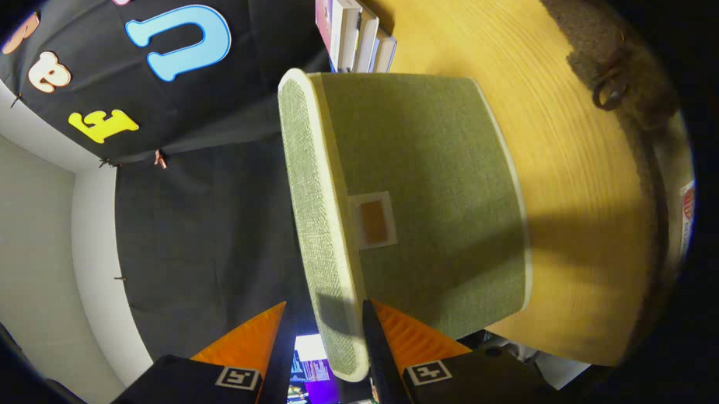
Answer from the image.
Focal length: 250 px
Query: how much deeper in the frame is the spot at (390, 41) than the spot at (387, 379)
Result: 266 millimeters.
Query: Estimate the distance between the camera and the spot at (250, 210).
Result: 1039 millimeters.
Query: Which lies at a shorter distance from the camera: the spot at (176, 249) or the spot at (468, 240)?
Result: The spot at (468, 240).
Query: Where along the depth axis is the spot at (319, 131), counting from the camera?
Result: 140 millimeters.
